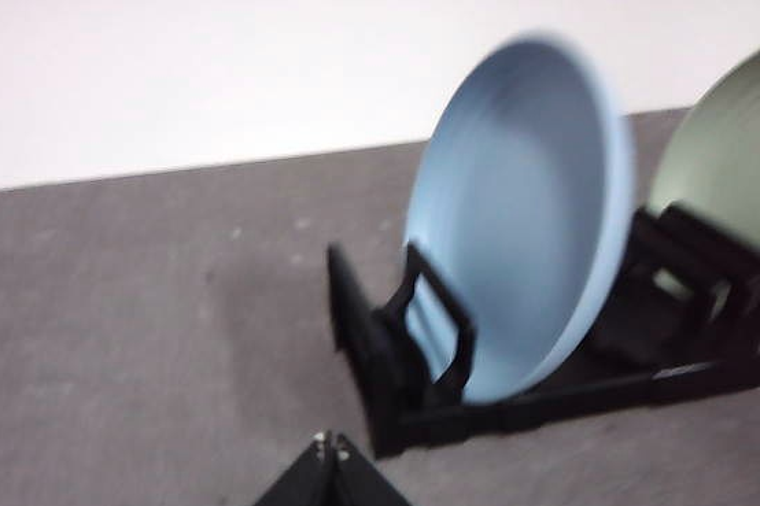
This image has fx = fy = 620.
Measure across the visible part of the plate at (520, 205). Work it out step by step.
Physical size ≈ 18.1 cm
Edges: (466, 400), (567, 45)
Apparent size = √((567 - 466)² + (400 - 45)²) = 369 px
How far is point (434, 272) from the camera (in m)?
0.36
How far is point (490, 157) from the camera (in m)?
0.38
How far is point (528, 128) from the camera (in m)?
0.35
